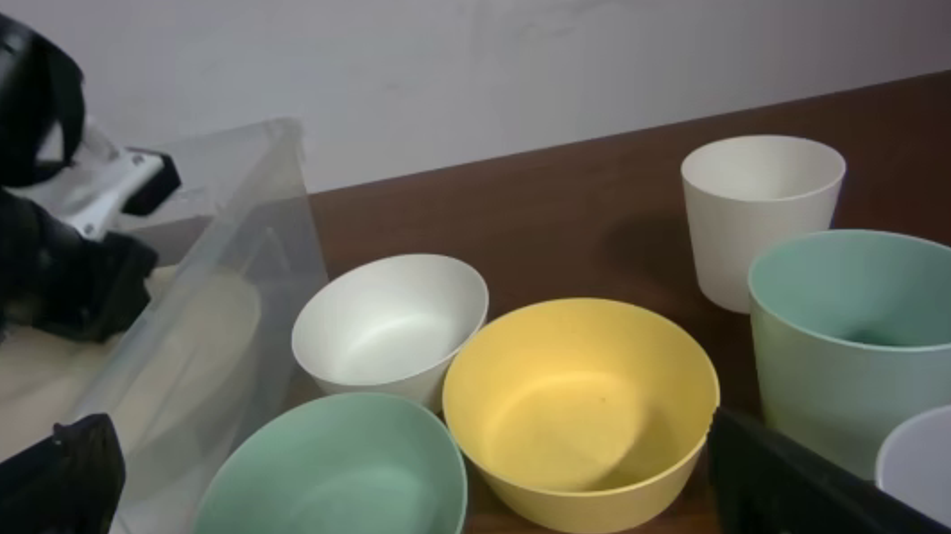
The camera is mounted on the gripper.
Query: Does the container seen at (864, 294) appear on the left or right relative to the tool tip?
Result: right
Query: Please say distance from gripper finger tip until the white bowl seen at (387, 325). Measure in cm. Number only.
Result: 30.9
Query: What left-right shift would put the TCP in line with the green bowl seen at (339, 486) (cm)? Number only. Count right as positive.
Result: -3.2
Query: How much more must the gripper move forward for its fingers to be level with the container seen at (864, 294) (cm)? Number only.
Result: 15.1
Query: Do I correct left or right to get aligned with the yellow bowl seen at (581, 386)?
Result: right
